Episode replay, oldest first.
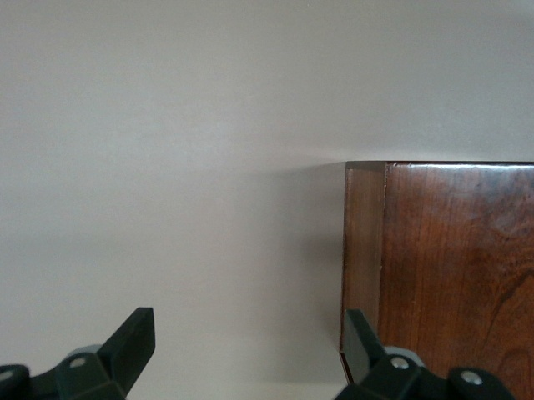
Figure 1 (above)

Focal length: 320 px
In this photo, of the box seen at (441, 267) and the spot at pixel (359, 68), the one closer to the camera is the box seen at (441, 267).
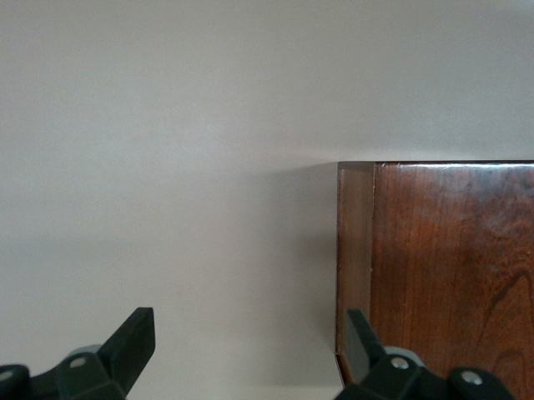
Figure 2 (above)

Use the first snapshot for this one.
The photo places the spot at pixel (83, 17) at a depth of 533 millimeters.
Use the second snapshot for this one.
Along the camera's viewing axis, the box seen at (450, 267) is 337 millimeters out.
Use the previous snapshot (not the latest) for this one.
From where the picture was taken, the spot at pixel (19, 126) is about 558 millimeters away.
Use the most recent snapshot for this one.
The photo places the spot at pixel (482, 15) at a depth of 502 millimeters.
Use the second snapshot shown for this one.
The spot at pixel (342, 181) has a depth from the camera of 514 millimeters.
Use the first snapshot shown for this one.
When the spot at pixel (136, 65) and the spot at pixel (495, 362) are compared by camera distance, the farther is the spot at pixel (136, 65).
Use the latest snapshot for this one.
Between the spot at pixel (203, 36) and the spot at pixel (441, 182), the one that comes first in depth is the spot at pixel (441, 182).
